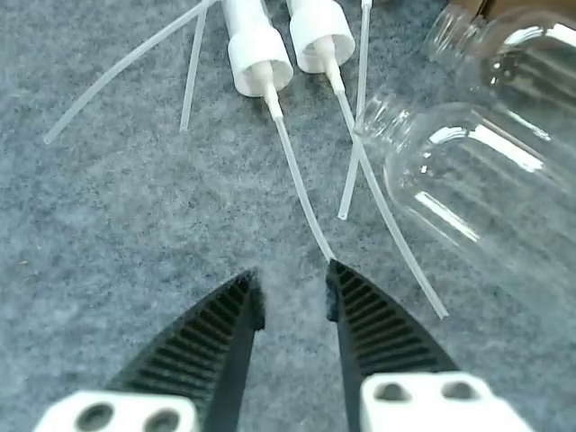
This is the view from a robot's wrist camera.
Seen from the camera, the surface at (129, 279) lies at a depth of 152 mm.
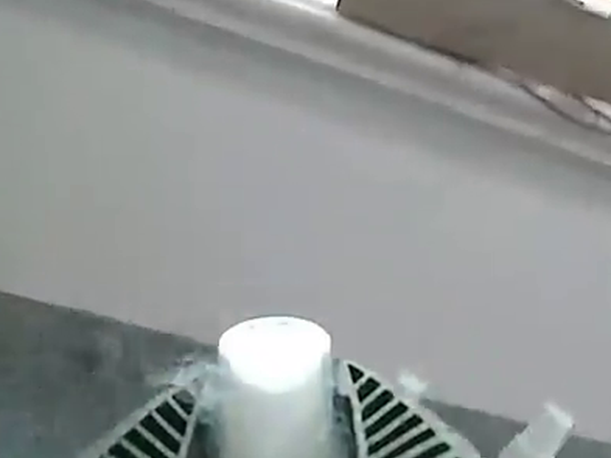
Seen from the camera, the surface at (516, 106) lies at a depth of 460 mm.
